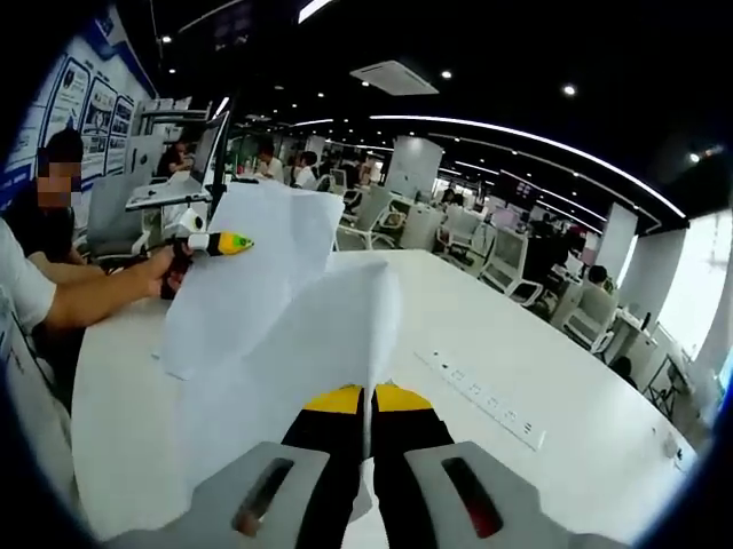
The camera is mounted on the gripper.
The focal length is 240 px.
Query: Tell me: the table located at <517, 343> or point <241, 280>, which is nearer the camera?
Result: Point <241, 280>
